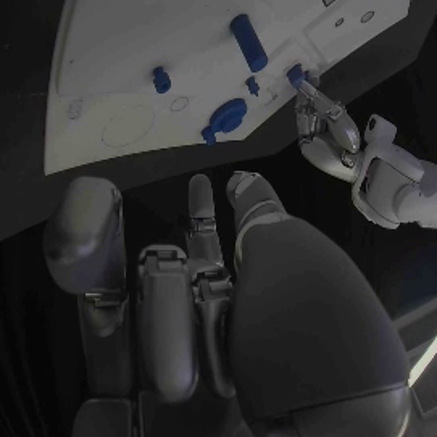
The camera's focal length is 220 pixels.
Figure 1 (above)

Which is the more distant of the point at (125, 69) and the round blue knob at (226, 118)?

The round blue knob at (226, 118)

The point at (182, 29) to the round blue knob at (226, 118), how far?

~0.176 m

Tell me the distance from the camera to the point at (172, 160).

~0.380 m

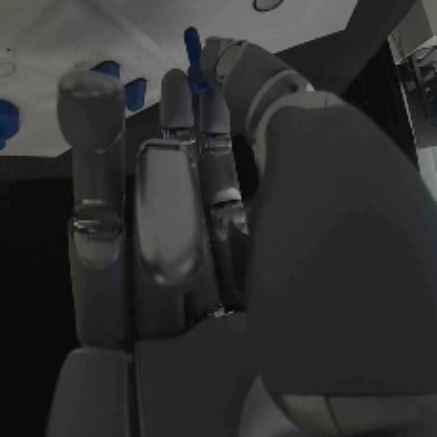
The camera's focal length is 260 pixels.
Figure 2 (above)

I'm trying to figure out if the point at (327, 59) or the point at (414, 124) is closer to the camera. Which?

The point at (327, 59)

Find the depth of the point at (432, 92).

~1.158 m

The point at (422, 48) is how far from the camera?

~1.040 m

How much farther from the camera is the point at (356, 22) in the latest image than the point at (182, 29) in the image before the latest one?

0.068 m

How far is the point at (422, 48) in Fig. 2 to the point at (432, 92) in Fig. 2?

~0.261 m

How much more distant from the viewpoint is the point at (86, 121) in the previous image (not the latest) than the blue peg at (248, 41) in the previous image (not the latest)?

~0.032 m

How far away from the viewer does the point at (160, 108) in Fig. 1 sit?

~0.229 m

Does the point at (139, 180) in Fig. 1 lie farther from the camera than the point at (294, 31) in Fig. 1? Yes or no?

Yes

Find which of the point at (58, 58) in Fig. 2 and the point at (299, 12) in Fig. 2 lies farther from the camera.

The point at (299, 12) in Fig. 2

